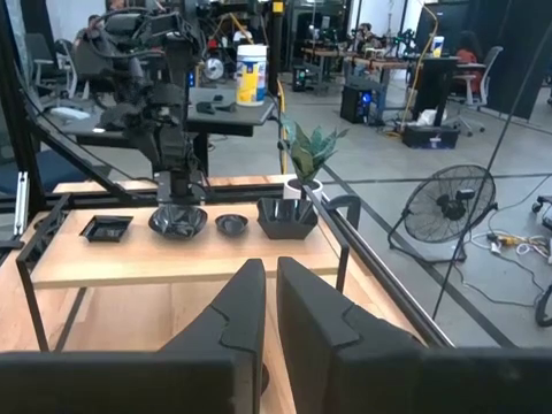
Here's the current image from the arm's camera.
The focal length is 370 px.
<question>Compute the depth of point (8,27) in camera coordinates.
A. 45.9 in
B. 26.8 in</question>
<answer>B. 26.8 in</answer>
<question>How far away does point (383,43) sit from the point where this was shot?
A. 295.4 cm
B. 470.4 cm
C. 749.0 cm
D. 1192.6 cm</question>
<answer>B. 470.4 cm</answer>
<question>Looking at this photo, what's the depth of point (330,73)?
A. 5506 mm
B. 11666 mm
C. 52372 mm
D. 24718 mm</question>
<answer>A. 5506 mm</answer>
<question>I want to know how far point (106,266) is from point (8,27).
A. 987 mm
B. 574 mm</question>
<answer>B. 574 mm</answer>
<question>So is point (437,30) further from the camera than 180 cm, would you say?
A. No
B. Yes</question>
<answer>B. Yes</answer>
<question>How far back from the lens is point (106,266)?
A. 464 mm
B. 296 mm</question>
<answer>A. 464 mm</answer>
